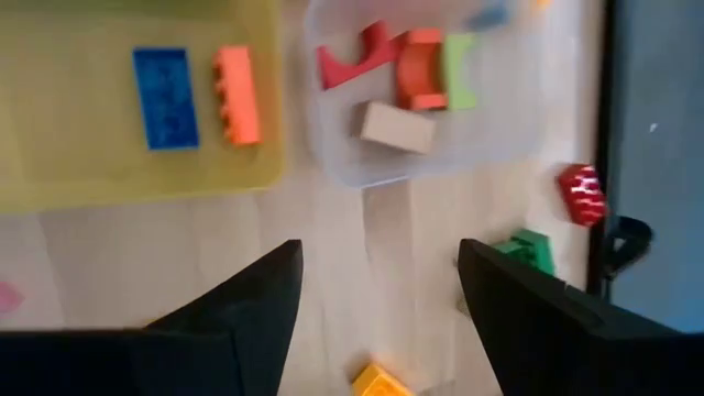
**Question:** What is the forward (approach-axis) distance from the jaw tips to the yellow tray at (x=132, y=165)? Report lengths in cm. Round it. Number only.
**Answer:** 15

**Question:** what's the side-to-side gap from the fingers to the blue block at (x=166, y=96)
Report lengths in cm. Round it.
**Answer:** left: 13

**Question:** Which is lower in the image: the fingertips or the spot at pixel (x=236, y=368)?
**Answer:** the spot at pixel (x=236, y=368)

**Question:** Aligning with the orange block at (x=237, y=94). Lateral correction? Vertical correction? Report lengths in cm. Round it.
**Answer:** left: 9 / up: 4

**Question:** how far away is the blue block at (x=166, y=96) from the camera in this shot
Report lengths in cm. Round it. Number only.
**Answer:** 23

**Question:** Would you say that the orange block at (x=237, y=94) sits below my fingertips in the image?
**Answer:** no

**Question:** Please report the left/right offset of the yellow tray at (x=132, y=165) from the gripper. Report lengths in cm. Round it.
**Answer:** left: 17

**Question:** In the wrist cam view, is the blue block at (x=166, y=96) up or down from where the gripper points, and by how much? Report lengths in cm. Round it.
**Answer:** up: 4

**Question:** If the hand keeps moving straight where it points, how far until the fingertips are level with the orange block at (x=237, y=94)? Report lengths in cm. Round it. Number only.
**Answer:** 15

